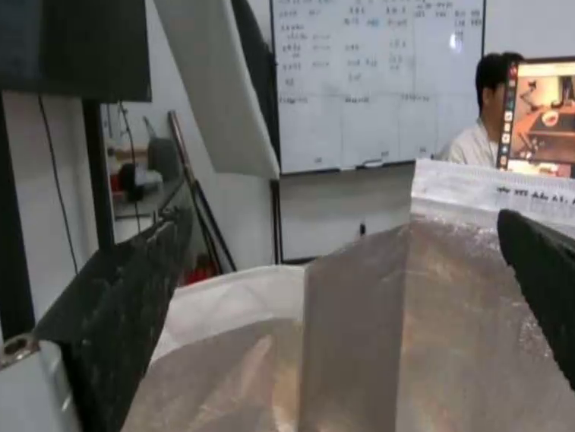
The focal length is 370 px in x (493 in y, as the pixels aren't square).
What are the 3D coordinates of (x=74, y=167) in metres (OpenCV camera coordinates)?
(-0.670, -0.114, 1.217)

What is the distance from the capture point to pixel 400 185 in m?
3.009

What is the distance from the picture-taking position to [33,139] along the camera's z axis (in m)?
0.999

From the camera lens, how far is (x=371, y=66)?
2.692 meters

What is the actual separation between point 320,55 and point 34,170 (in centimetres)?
201.8

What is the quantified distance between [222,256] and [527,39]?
2752mm

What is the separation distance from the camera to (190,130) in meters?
2.747

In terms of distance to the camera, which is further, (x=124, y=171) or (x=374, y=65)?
(x=374, y=65)

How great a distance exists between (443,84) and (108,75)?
2.445 metres

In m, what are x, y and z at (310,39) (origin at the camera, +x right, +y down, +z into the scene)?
(0.167, -0.936, 2.619)

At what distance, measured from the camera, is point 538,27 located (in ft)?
9.095

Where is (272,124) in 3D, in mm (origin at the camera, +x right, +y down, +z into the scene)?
(-66, -319, 1738)

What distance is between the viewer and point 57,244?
3.608 feet

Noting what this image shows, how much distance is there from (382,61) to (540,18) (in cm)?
134.4

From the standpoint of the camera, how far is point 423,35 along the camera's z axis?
8.830 ft

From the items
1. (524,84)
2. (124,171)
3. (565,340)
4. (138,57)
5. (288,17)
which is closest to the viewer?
(565,340)

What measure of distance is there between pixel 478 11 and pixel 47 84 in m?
2.854

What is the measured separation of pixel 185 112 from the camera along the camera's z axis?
2.722 m

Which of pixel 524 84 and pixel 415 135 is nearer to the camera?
pixel 524 84

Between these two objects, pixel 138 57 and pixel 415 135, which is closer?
pixel 138 57

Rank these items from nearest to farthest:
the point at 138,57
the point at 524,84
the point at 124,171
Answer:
1. the point at 524,84
2. the point at 138,57
3. the point at 124,171

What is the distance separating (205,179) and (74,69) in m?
1.942

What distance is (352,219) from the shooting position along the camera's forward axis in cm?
301.9
